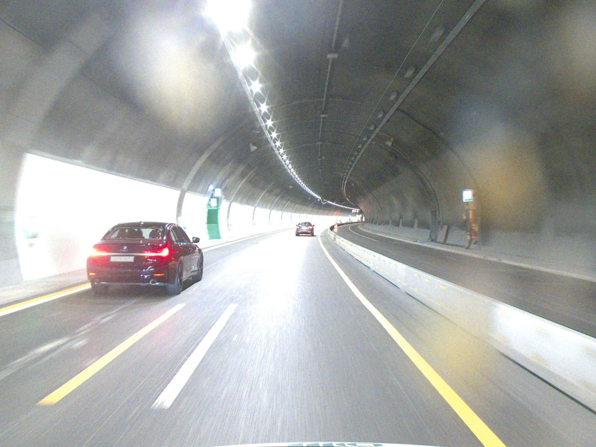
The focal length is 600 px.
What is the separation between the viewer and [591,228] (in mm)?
20405

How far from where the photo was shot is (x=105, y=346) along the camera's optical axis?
7291 millimetres

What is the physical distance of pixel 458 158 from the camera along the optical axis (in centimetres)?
3312

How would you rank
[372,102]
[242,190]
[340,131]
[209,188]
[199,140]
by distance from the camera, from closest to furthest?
[199,140], [372,102], [209,188], [340,131], [242,190]

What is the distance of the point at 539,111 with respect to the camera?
20917 millimetres

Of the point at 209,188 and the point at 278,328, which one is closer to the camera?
the point at 278,328

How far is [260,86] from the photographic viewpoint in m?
27.4

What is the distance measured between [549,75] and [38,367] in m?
17.2

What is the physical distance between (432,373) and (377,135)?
37.4 m

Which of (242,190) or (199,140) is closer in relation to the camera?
(199,140)

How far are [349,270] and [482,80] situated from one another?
8961 mm

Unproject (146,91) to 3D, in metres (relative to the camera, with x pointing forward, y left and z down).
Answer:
(19.33, 4.87, -4.04)

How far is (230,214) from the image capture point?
182 feet

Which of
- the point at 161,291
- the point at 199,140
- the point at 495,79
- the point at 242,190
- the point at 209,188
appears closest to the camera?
the point at 161,291

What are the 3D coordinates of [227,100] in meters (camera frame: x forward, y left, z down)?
(27.60, 3.21, -5.37)

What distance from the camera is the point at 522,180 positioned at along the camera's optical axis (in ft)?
86.0

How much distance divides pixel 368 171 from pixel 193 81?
148 feet

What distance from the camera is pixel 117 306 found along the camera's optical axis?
1076 centimetres

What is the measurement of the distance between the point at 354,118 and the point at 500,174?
43.3 feet

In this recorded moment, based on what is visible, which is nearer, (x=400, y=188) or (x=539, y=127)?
(x=539, y=127)

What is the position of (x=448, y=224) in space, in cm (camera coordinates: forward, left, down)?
(4069, -1021, 5)

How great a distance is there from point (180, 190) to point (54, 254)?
16.7 m

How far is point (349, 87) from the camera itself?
31106 mm
